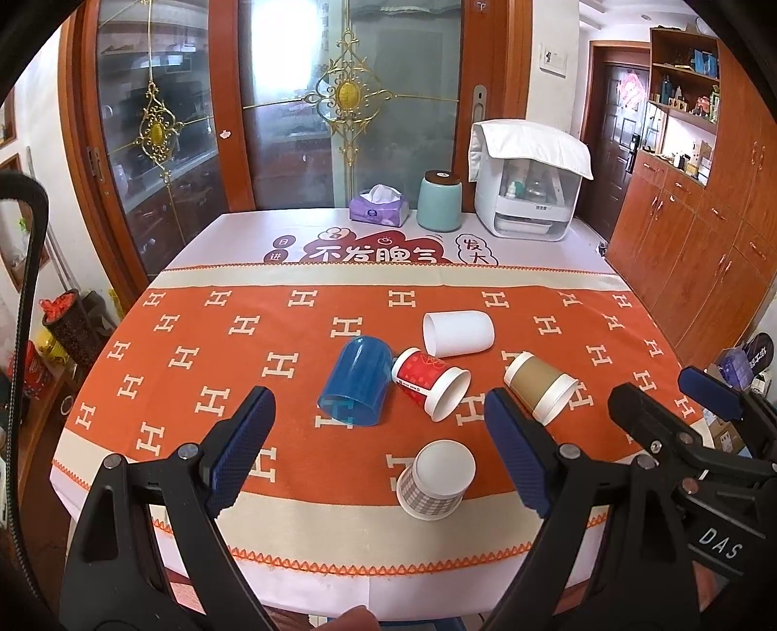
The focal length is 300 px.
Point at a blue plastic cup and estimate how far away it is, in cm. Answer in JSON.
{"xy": [352, 397], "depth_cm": 31.5}
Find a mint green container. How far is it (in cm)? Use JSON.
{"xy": [441, 187], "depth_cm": 67.2}
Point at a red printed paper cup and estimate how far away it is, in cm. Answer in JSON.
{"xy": [435, 384], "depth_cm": 32.7}
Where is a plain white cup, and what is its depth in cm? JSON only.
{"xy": [451, 334], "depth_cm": 40.5}
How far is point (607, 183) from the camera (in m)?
2.456
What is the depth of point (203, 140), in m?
0.753
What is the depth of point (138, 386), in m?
0.359
